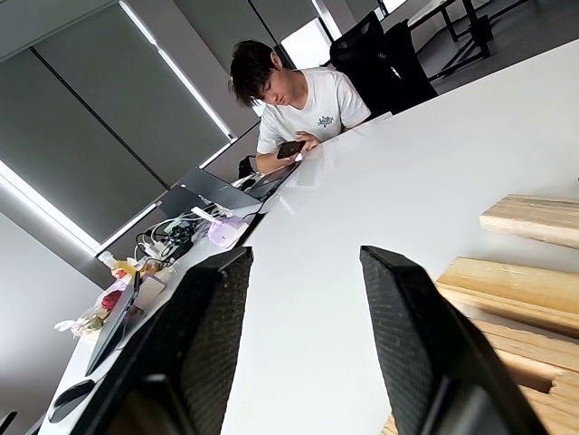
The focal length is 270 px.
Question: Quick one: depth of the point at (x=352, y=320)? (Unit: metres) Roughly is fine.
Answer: approximately 0.28 m

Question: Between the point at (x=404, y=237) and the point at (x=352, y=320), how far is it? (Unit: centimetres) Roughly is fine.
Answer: approximately 12 cm

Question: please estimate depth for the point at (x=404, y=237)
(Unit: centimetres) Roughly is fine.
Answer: approximately 33 cm

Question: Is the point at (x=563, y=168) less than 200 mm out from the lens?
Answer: nope

